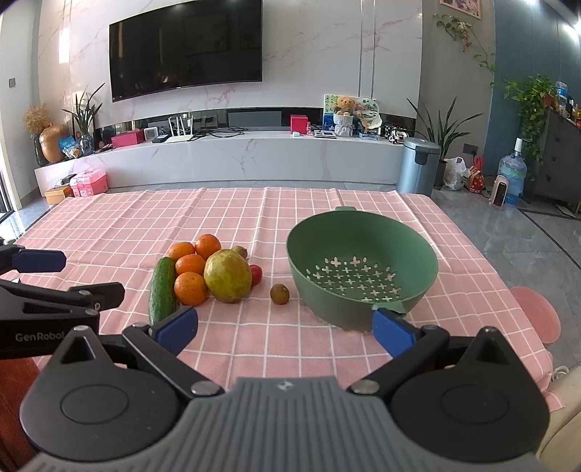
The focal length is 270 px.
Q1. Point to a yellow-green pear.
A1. x=227, y=276

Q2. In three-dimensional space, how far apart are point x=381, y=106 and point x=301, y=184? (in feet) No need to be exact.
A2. 3 ft

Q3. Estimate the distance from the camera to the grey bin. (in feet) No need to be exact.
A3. 5 ft

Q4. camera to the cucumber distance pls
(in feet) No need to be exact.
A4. 1 ft

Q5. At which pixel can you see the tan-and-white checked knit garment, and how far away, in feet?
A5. I can't spot any tan-and-white checked knit garment.

